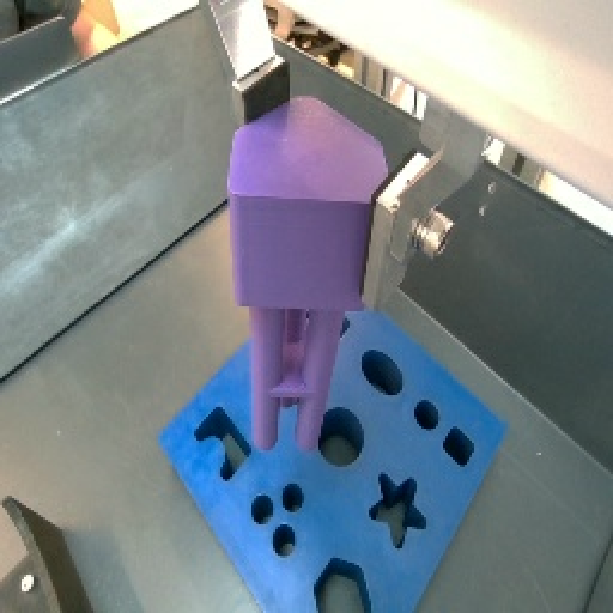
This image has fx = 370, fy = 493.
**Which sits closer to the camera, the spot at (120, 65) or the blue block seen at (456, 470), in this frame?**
the blue block seen at (456, 470)

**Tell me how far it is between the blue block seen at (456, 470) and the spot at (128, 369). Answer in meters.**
approx. 0.359 m

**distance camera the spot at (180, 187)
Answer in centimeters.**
approx. 53.4 cm

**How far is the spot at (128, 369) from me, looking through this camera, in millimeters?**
approx. 436 mm

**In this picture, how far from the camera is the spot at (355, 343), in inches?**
approx. 15.0 in

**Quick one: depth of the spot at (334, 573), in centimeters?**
approx. 32.0 cm

